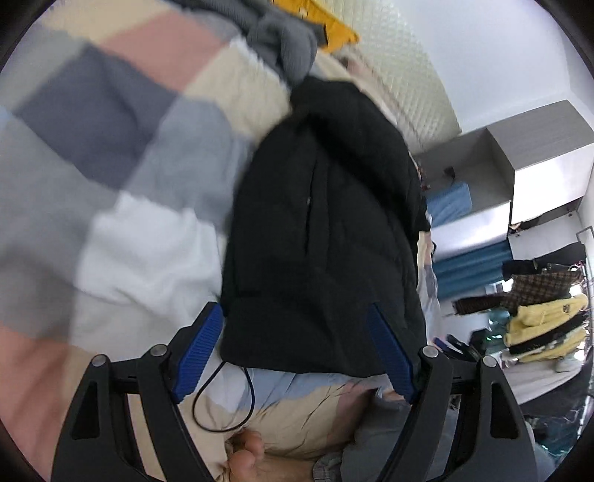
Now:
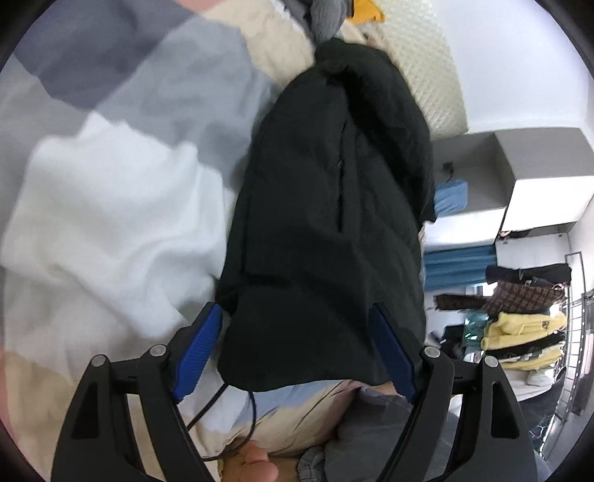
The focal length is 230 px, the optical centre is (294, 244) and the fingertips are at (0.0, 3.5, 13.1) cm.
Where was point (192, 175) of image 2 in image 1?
[194, 229]
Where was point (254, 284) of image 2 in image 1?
[241, 297]
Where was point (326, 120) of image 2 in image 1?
[293, 167]
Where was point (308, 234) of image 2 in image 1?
[275, 261]
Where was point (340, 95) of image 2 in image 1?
[307, 140]
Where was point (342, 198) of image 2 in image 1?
[308, 230]
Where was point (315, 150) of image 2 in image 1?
[282, 196]
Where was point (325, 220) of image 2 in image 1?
[290, 250]
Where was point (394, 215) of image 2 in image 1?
[367, 234]
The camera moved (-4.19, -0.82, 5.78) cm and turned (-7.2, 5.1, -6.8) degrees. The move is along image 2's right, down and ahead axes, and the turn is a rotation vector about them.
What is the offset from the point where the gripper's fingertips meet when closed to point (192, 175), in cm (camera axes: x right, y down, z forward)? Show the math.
Match in image 1: (194, 229)
Lens distortion: noticeable, but triangulation still works here
With the camera's turn undone = (194, 229) rotated by (7.2, -5.1, 6.8) degrees = (171, 184)
Shift in x = 171 - 192 = -21 px
Pixels from centre = 171 - 294 = -123 px
Depth = (focal length · move right - pixels from centre · move ahead) / shift = (230 · (-4.19) - (-123) · 5.78) / (-21) = (-963.7 - (-710.94)) / (-21) = -252.76 / (-21) = 12.0 cm
Right of the camera ≈ -5.9 cm
Down from the camera ≈ -4.0 cm
From the fingertips = (right, down, depth) - fingertips = (-5.9, -4.0, 12.0) - (0.0, 3.5, 13.1) = (-5.9, -7.5, -1.1) cm
If I closed now, would that point be between the fingertips? no
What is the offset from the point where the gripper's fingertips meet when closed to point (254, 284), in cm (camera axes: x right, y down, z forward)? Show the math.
Match in image 1: (241, 297)
Lens distortion: small
With the camera's turn undone = (241, 297) rotated by (7.2, -5.1, 6.8) degrees = (216, 260)
Shift in x = 216 - 254 = -38 px
Pixels from centre = 216 - 294 = -78 px
Depth = (focal length · move right - pixels from centre · move ahead) / shift = (230 · (-4.19) - (-78) · 5.78) / (-38) = (-963.7 - (-450.84)) / (-38) = -512.86 / (-38) = 13.5 cm
Right of the camera = (x - centre x) · depth / focal length = (254 - 294) · 13.5 / 230 = -2.3 cm
Down from the camera = (y - centre y) · depth / focal length = (284 - 244) · 13.5 / 230 = 2.3 cm
From the fingertips = (right, down, depth) - fingertips = (-2.3, 2.3, 13.5) - (0.0, 3.5, 13.1) = (-2.3, -1.2, 0.4) cm
If I closed now, would that point be between the fingertips? maybe
